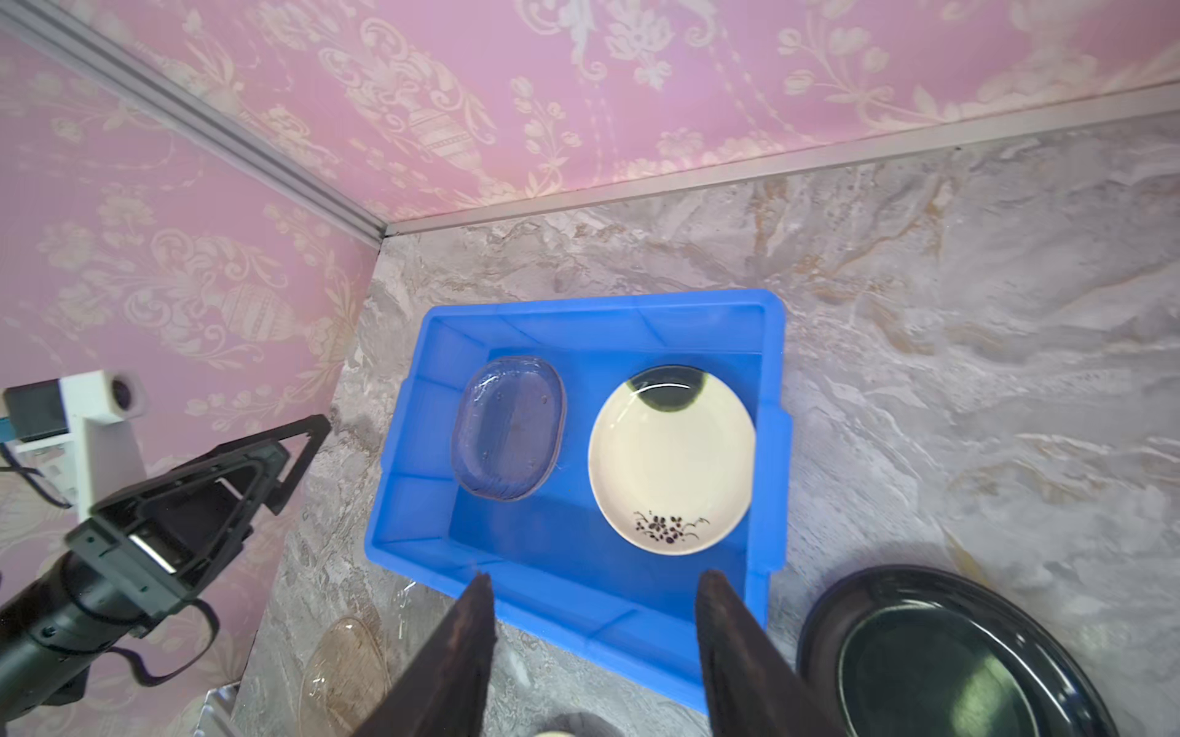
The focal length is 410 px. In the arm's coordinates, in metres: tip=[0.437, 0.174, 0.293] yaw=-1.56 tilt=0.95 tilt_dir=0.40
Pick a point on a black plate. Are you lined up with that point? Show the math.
Black plate: at (945, 658)
Going straight down, the gripper lands at: (758, 560)
Offset right in the image ≈ 0.104 m
Offset up in the image ≈ -0.050 m
Image right, in the arm's axes = (cos(yaw), sin(yaw)) = (cos(-1.56), sin(-1.56)) = (0.011, -1.000)
Image up, in the arm's axes = (-sin(yaw), cos(yaw)) = (1.000, 0.011)
Move = offset right * image right + offset up * image up = 0.104 * (0.011, -1.000) + (-0.050) * (1.000, 0.011) = (-0.049, -0.105) m
Target = tip + move = (0.437, 0.174) + (-0.049, -0.105) = (0.388, 0.069) m
Length of the move = sqrt((-0.049)^2 + (-0.105)^2) = 0.116 m
Lined up (within 0.02 m)? 0.116 >= 0.02, so no
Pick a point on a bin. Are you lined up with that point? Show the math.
Bin: at (775, 357)
Going straight down, the gripper lands at: (758, 560)
Offset right in the image ≈ 0.039 m
Offset up in the image ≈ 0.116 m
Image right, in the arm's axes = (cos(yaw), sin(yaw)) = (cos(-1.56), sin(-1.56)) = (0.011, -1.000)
Image up, in the arm's axes = (-sin(yaw), cos(yaw)) = (1.000, 0.011)
Move = offset right * image right + offset up * image up = 0.039 * (0.011, -1.000) + 0.116 * (1.000, 0.011) = (0.116, -0.038) m
Target = tip + move = (0.437, 0.174) + (0.116, -0.038) = (0.553, 0.136) m
Length of the move = sqrt(0.116^2 + (-0.038)^2) = 0.122 m
Lined up (within 0.02 m)? 0.122 >= 0.02, so no
